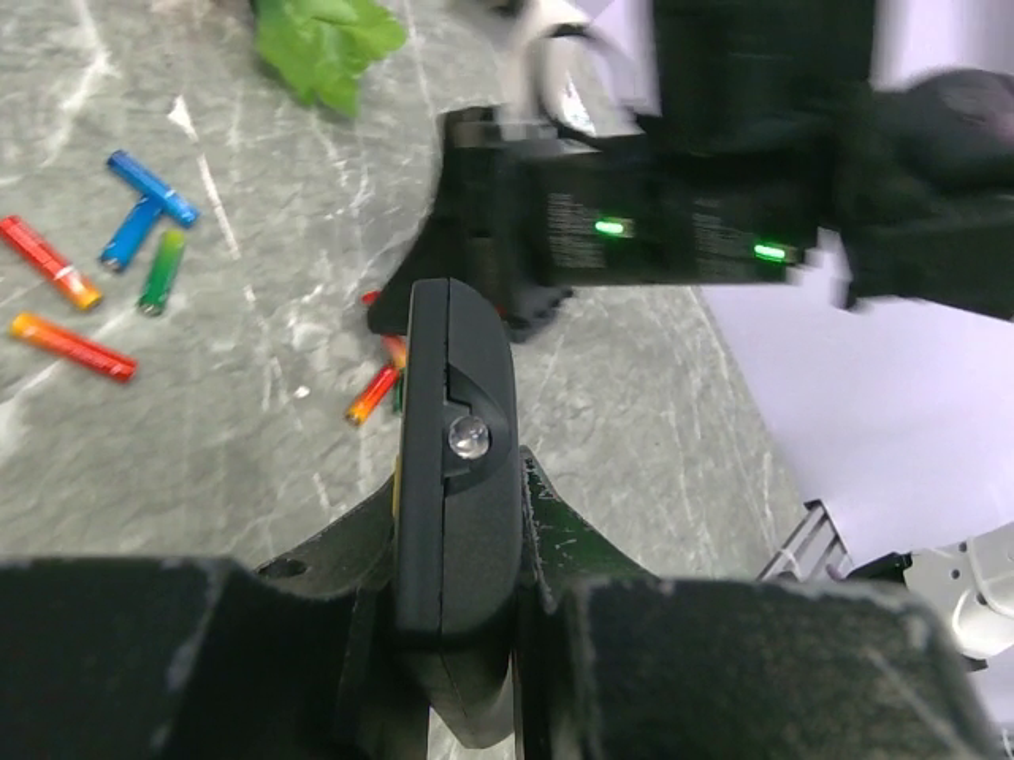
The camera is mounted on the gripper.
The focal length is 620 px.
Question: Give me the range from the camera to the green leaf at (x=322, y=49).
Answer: About 15 in from the camera.

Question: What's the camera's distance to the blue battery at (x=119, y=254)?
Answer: 10 in from the camera.

